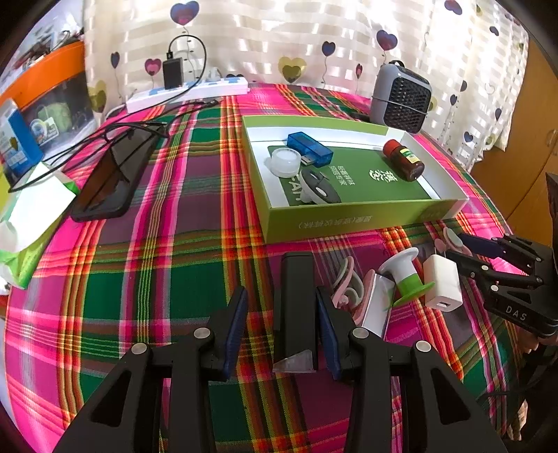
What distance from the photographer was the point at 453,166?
309 mm

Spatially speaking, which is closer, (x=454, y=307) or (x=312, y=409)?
(x=312, y=409)

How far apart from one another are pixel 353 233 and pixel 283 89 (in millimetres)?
414

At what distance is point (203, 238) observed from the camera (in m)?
0.147

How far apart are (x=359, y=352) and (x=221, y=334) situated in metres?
0.055

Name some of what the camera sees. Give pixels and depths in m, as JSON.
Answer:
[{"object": "black bar", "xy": [296, 306], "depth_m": 0.105}]

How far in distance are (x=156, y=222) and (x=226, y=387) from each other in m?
0.130

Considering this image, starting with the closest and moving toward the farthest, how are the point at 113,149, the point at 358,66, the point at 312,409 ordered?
the point at 312,409 → the point at 113,149 → the point at 358,66

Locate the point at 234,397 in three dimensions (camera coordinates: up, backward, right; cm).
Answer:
(-8.6, -9.0, -2.4)

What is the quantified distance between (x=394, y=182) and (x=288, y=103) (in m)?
0.250

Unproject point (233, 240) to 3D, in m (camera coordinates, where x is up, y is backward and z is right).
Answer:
(-0.003, -0.149, -0.032)

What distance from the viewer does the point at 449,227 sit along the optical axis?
19.0cm

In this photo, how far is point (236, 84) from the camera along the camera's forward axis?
337 mm

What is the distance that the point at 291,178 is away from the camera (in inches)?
7.67

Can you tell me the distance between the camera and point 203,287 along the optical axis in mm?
126

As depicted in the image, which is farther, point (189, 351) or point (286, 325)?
point (286, 325)

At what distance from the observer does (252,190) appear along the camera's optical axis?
0.182 meters

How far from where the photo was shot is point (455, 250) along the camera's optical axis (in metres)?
0.146
